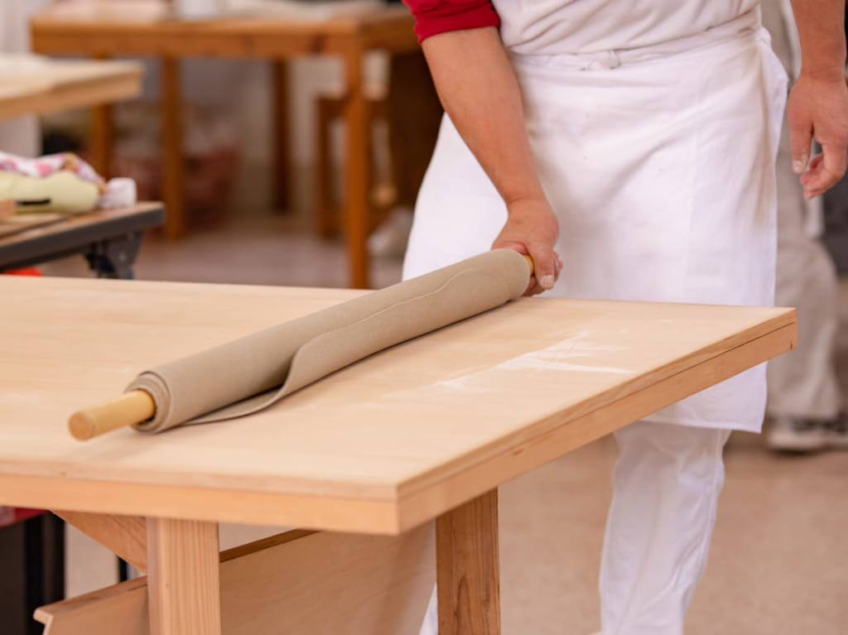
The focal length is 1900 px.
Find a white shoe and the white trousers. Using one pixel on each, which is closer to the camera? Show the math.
White shoe: pixel (797, 434), depth ≈ 415.4 cm
White trousers: pixel (655, 526), depth ≈ 251.2 cm
Depths: 251.2 < 415.4
Answer: white trousers
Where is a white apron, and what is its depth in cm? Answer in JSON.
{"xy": [641, 185], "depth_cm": 246.6}
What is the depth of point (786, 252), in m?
4.091
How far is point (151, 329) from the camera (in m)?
2.115
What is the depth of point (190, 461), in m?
1.741
